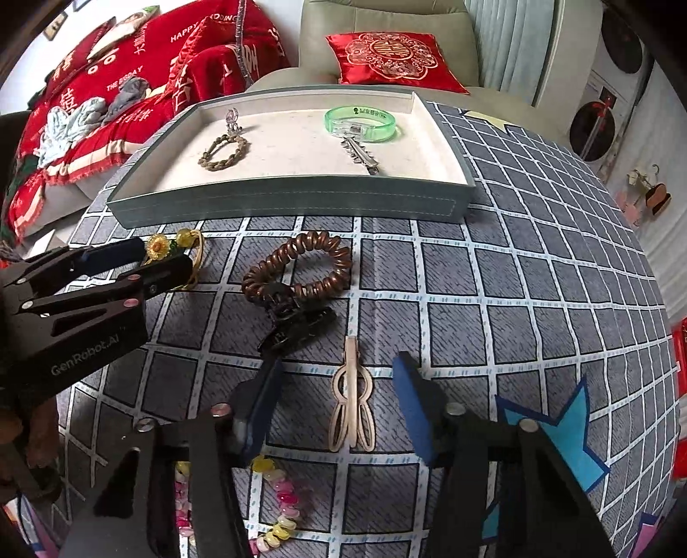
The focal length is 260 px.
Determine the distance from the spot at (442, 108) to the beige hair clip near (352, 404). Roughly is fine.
41 centimetres.
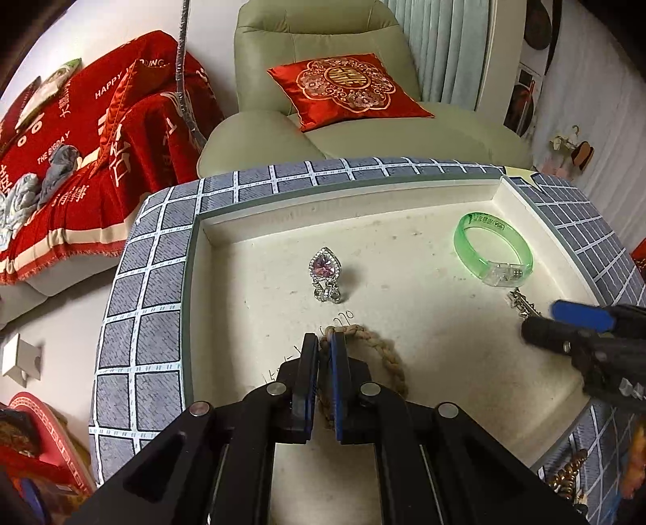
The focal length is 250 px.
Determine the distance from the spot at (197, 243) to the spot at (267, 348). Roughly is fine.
8 centimetres.
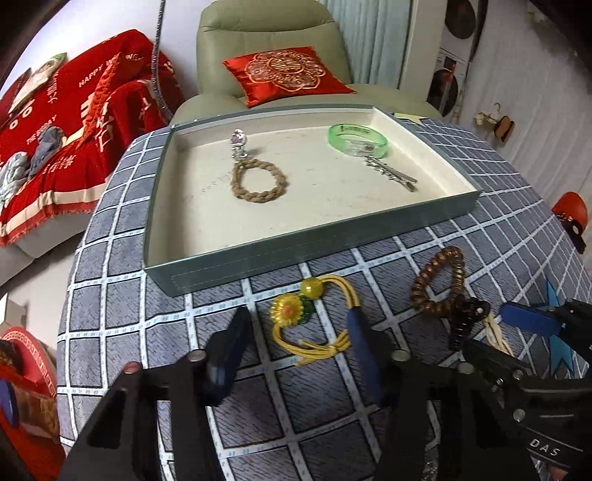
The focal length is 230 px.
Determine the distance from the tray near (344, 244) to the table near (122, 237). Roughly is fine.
19 centimetres.
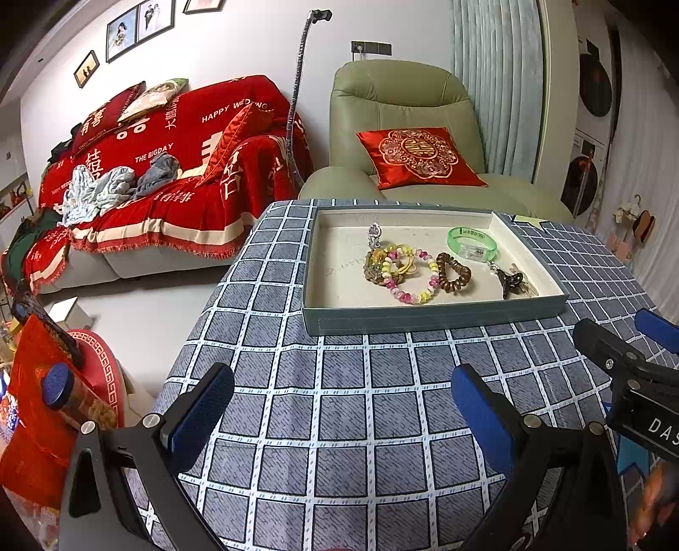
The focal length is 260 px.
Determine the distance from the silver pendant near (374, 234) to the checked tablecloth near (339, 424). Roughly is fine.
23 centimetres.
